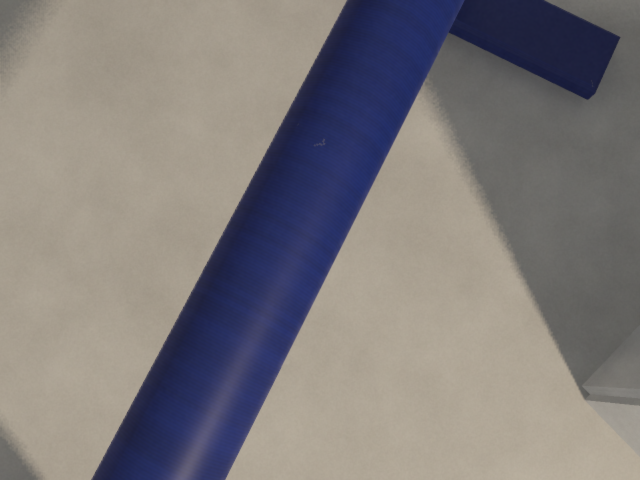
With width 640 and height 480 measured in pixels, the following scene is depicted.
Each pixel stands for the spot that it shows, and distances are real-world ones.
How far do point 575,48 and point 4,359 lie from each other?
278 millimetres

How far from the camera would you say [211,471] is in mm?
127

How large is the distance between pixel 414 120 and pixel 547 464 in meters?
0.157

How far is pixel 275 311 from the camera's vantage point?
5.11 inches

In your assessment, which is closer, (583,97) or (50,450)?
(50,450)

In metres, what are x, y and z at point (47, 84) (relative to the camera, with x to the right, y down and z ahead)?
(-0.119, -0.068, 0.324)

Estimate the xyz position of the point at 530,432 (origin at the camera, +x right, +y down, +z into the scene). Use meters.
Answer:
(0.088, 0.080, 0.308)

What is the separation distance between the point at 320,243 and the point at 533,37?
23.2 centimetres

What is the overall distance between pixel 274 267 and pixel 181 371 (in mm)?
24

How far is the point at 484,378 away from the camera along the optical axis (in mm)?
311

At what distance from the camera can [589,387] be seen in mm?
306

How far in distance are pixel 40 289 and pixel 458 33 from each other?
21.3 cm

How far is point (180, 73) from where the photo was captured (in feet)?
1.074

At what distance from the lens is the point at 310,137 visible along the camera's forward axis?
0.134 metres

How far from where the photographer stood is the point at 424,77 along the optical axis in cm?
14.7

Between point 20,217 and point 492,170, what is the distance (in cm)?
20.5

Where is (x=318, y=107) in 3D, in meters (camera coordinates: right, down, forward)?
(0.000, -0.024, 0.136)

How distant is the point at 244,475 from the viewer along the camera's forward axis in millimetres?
299

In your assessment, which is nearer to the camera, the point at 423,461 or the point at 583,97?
the point at 423,461

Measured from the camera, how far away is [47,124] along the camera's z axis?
0.320 meters
